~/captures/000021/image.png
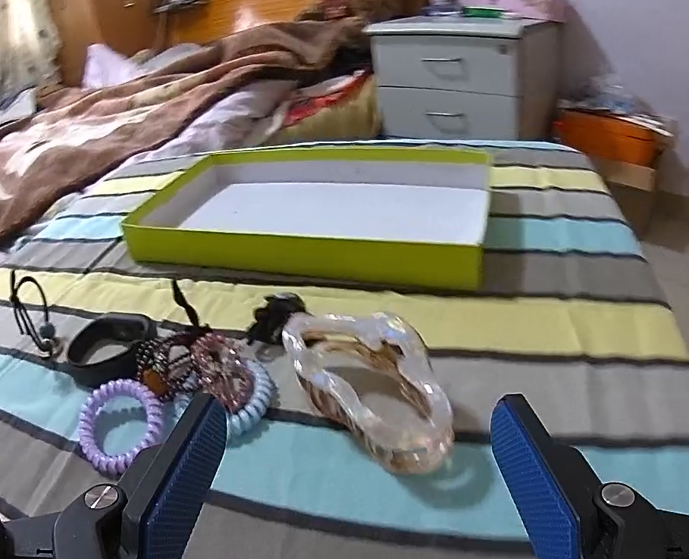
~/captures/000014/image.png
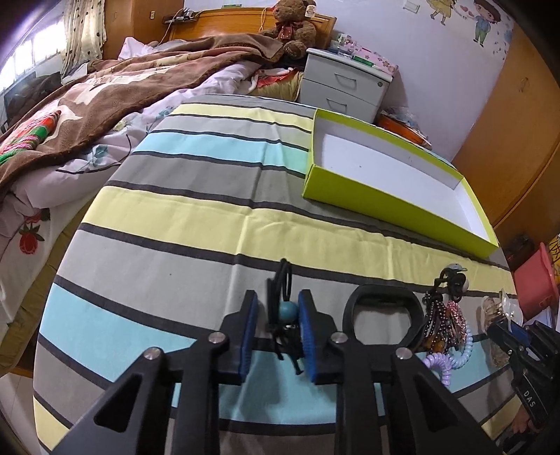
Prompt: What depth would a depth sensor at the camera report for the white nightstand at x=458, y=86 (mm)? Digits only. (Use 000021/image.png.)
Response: 1031

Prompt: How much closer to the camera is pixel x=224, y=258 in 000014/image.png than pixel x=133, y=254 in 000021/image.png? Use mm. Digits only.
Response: 218

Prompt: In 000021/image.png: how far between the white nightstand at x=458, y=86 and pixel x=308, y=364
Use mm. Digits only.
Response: 1013

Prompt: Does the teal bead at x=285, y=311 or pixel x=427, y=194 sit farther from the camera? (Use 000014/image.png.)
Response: pixel x=427, y=194

